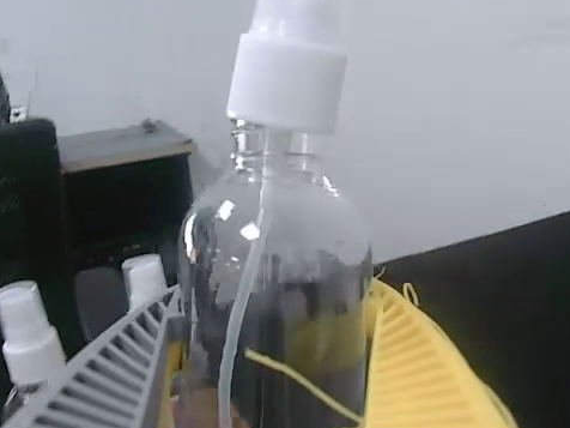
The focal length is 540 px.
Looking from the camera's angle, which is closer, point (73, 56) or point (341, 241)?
point (341, 241)

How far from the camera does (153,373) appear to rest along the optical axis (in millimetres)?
97

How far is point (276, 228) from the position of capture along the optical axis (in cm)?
10.4

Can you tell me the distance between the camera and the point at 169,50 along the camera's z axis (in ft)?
5.549

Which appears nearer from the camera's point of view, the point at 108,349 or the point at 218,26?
the point at 108,349

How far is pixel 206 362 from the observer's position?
10.8 centimetres

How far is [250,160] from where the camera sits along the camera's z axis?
109 mm

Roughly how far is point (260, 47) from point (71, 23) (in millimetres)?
1723

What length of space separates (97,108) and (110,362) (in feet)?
5.610

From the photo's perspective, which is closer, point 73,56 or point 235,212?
point 235,212

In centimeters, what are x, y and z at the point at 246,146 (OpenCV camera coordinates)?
(-0.8, -1.4, 10.9)

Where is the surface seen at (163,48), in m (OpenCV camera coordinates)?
(-0.381, -0.519, 1.686)

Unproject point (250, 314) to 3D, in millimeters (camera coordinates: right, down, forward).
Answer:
(-6, 19, 103)

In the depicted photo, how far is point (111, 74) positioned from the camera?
5.472ft

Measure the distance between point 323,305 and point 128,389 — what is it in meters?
0.038

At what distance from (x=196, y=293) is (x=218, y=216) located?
0.052ft

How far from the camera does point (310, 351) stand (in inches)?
4.12

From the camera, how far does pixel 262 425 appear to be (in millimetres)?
106

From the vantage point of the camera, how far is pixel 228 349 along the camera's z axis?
0.345 feet

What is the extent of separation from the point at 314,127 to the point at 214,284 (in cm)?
3.6

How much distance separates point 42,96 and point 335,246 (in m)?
1.735
